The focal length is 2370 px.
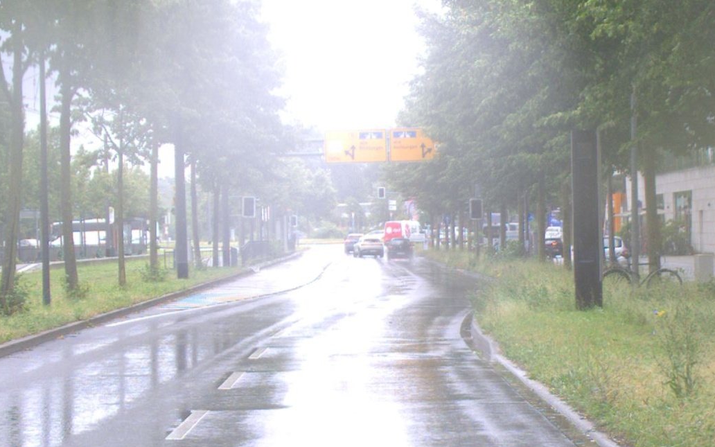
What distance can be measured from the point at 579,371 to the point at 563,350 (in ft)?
14.2

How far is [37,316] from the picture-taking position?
112 feet

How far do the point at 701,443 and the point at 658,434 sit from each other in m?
2.00

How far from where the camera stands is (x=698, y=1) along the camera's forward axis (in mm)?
27757

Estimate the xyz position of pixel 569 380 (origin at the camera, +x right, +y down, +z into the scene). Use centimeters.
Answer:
(199, 147, 2223)

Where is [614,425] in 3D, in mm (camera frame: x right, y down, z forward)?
(1890, 1476, 17414)

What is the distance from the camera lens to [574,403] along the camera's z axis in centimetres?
2021

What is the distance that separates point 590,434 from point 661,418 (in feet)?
14.4

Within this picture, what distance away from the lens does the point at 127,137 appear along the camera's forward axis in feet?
196

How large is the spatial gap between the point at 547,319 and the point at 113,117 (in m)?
27.8

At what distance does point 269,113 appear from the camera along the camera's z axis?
80.1 meters

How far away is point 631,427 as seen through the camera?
656 inches

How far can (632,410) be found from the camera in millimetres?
17359

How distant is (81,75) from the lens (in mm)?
48705

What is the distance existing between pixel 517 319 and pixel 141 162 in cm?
2715

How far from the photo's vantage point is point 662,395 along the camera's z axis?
1682cm

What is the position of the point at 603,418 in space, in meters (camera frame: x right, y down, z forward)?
(1.90, 1.48, 18.20)
